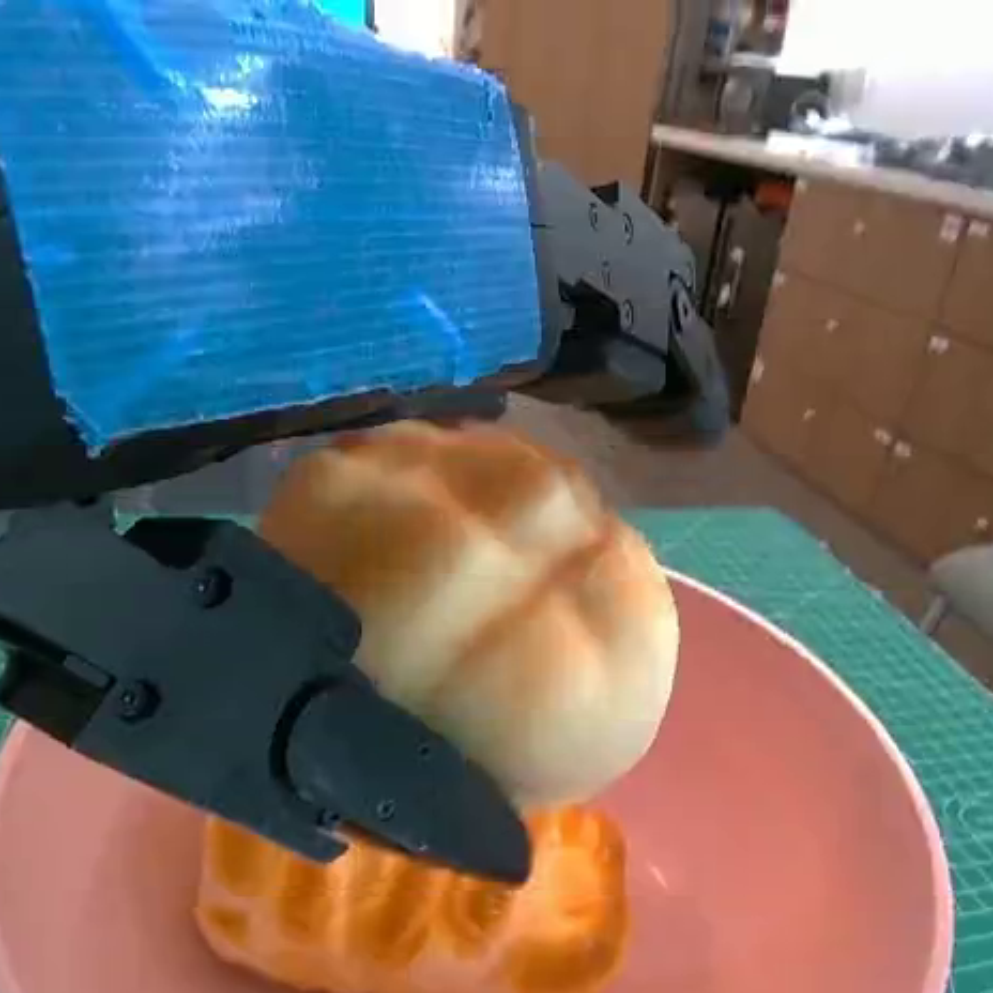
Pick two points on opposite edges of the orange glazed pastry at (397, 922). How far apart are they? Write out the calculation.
True size ≈ 10.1 cm
Opposite edges: (200, 929), (630, 914)
Size in the image = √((630 − 200)² + (929 − 914)²) = 430 px
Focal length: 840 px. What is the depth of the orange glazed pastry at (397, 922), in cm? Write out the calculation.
Depth = focal length × true size / size in the image = 840 × 10.1 / 430 = 19.7 cm
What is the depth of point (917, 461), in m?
2.091
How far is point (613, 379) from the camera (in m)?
0.142
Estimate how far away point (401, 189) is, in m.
0.073
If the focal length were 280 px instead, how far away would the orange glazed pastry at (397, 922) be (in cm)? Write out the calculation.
Depth = focal length × true size / size in the image = 280 × 10.1 / 430 = 6.6 cm
